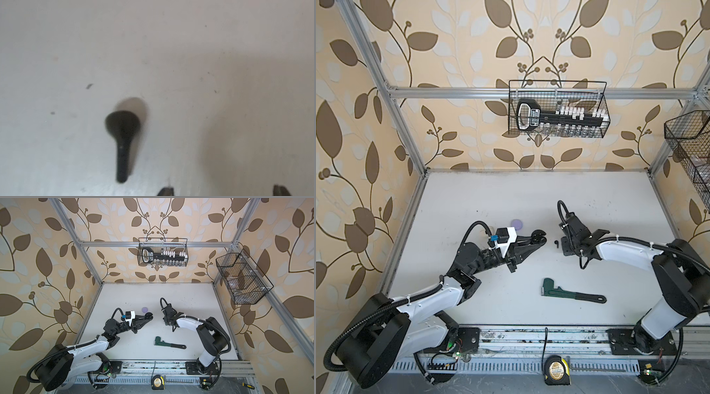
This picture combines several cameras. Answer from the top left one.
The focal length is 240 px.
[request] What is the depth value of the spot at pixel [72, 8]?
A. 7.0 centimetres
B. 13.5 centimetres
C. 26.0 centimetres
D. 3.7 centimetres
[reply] B
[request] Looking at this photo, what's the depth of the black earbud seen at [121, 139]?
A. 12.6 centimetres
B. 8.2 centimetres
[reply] A
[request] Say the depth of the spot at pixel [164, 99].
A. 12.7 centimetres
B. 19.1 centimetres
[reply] A
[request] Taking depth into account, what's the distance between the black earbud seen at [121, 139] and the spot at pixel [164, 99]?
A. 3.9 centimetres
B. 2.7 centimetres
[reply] B
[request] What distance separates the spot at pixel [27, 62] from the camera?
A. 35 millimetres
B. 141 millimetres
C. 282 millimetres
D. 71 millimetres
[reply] B
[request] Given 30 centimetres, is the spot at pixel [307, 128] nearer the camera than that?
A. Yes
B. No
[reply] A
